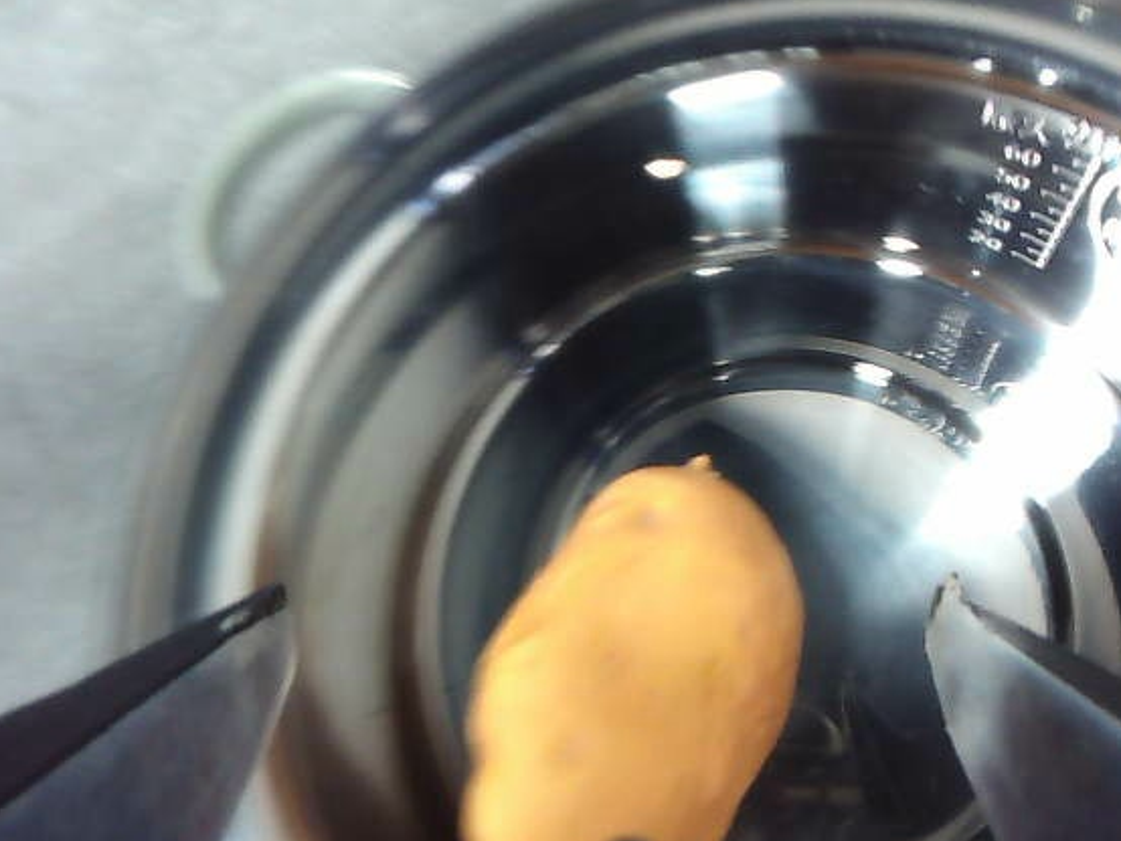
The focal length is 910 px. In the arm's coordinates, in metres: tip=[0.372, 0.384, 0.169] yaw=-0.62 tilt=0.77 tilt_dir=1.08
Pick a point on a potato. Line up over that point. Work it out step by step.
Potato: pixel (632, 680)
Spot straight below the gripper: (639, 653)
Gap right in the image: about -0.001 m
Gap up in the image: about -0.006 m
Image right, in the arm's axes = (cos(yaw), sin(yaw)) = (cos(-0.62), sin(-0.62)) = (0.814, -0.581)
Image up, in the arm's axes = (-sin(yaw), cos(yaw)) = (0.581, 0.814)
Move = gap right * image right + gap up * image up = -0.001 * (0.814, -0.581) + (-0.006) * (0.581, 0.814) = (-0.004, -0.004) m
Target = tip + move = (0.372, 0.384) + (-0.004, -0.004) = (0.368, 0.380) m
Distance to move = sqrt((-0.004)^2 + (-0.004)^2) = 0.006 m
Lined up before the move (within 0.02 m)? 0.006 < 0.02, so yes
